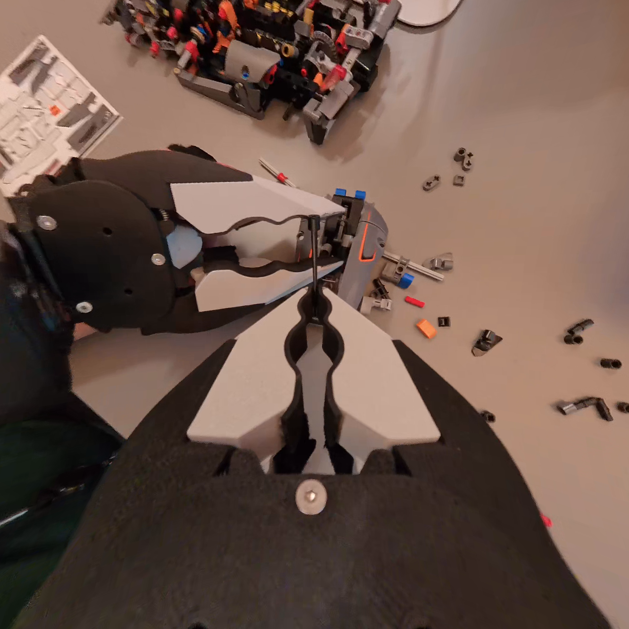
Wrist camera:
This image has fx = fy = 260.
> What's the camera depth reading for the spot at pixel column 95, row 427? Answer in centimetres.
28 centimetres
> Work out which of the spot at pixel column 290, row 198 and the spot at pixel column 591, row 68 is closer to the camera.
the spot at pixel column 290, row 198
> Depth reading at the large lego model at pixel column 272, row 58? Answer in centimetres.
21 centimetres
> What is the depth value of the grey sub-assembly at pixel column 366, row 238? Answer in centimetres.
18 centimetres
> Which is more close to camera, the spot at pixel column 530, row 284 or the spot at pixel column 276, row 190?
the spot at pixel column 276, row 190
